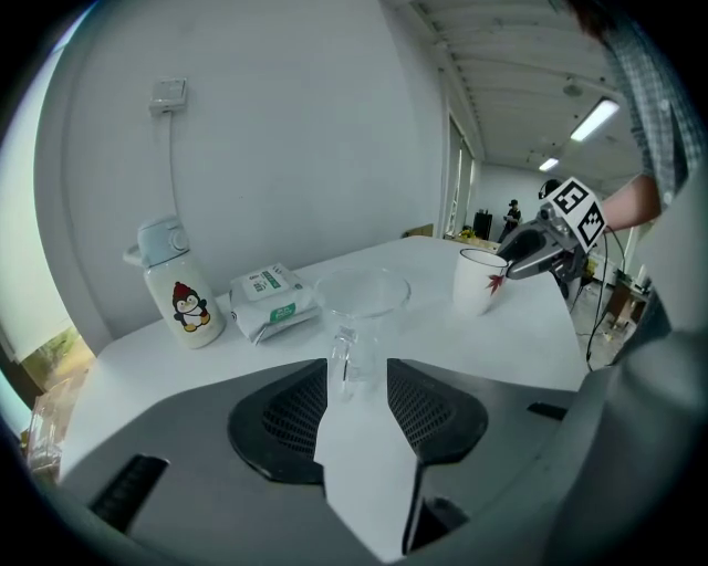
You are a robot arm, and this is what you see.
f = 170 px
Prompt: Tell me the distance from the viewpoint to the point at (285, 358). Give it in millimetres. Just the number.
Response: 185

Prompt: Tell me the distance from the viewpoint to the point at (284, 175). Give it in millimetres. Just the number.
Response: 417

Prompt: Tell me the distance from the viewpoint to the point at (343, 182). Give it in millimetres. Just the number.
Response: 578

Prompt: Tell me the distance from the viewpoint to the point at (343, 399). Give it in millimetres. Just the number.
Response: 144

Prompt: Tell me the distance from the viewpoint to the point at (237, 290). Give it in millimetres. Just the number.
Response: 228

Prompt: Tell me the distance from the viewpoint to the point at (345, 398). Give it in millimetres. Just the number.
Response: 145

